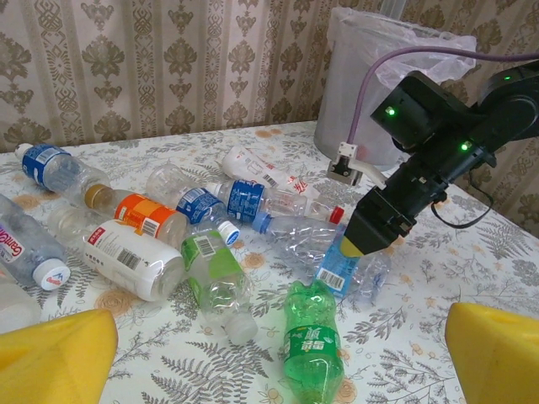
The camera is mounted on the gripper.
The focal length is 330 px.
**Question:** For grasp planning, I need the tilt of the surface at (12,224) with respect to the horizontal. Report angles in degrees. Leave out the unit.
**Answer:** 13

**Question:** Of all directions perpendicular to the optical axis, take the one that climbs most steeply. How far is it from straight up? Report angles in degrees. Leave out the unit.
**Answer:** 37

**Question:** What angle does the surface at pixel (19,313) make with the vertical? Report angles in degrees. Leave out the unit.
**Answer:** 12

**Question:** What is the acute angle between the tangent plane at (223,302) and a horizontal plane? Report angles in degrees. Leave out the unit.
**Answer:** 44

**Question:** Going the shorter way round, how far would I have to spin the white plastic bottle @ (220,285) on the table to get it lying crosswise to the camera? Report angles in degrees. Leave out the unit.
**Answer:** 55

